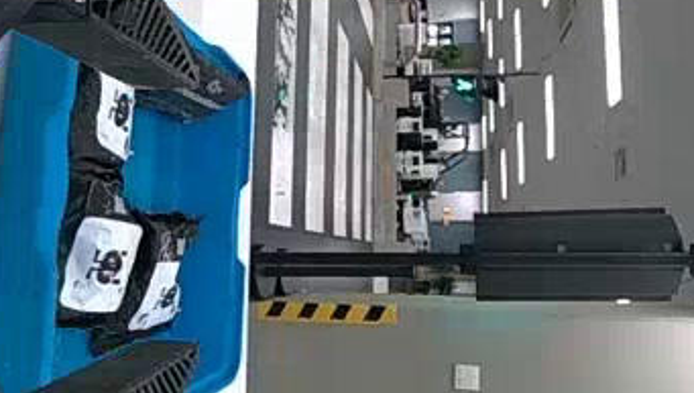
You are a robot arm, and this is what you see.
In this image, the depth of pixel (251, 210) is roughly 247 centimetres.
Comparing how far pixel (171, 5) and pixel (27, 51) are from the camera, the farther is pixel (171, 5).
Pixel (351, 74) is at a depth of 507 centimetres.
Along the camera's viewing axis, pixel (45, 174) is 25 centimetres out.
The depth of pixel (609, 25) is 412 centimetres.
